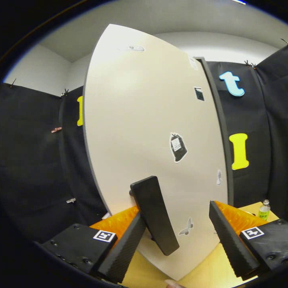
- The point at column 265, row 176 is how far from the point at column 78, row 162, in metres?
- 1.451 meters.
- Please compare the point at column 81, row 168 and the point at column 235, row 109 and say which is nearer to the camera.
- The point at column 235, row 109.
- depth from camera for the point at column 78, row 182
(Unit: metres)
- 0.960 meters.
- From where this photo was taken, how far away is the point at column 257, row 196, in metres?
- 0.646 meters.
